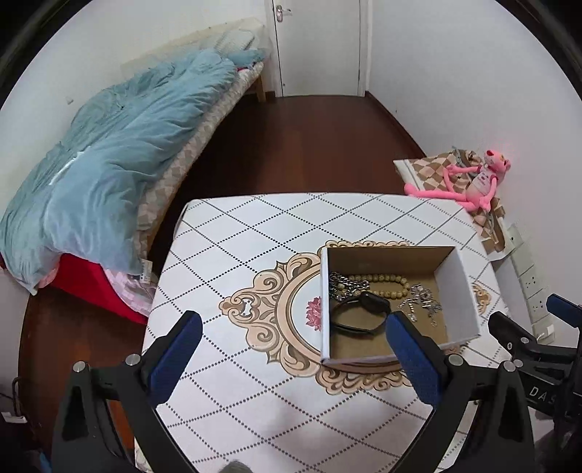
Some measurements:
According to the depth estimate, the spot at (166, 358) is 68 mm from the camera.
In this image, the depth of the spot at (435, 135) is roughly 948 mm.
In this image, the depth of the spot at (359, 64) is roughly 1606 mm.
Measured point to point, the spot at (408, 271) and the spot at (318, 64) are 2283 mm apart.
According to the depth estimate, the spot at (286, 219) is 368 mm from the camera.
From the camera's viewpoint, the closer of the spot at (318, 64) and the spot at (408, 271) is the spot at (408, 271).
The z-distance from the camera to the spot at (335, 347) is 247 mm.
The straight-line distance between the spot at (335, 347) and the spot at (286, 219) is 214 mm.
